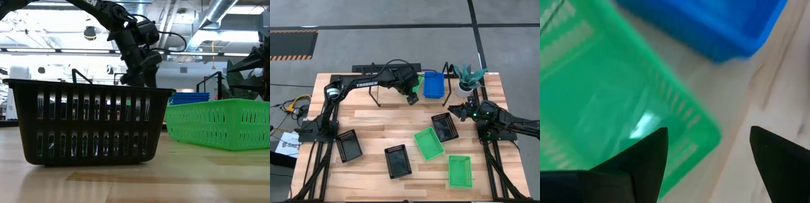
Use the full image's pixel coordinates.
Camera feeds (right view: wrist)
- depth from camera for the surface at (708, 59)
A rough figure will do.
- Around 9 in.
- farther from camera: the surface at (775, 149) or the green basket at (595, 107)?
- The green basket at (595, 107).
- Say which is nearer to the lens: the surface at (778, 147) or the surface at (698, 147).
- The surface at (778, 147).
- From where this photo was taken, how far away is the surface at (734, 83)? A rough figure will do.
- Around 9 in.
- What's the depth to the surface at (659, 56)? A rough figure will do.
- Around 9 in.
